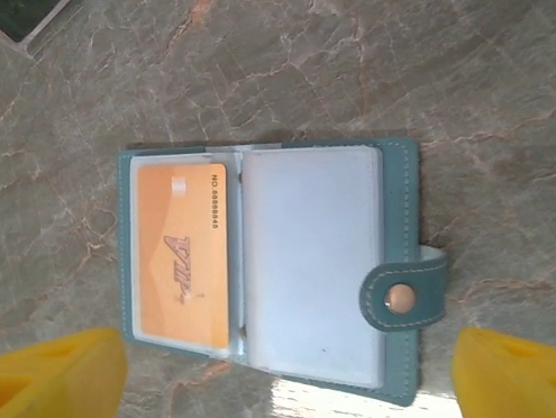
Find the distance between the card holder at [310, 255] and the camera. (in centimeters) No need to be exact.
18 centimeters
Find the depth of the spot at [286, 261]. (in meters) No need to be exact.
0.19 meters
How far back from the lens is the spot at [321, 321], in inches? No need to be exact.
7 inches
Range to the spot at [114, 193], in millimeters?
251 millimeters
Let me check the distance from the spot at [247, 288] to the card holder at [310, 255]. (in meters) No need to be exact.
0.04 meters
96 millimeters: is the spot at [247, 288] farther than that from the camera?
Yes
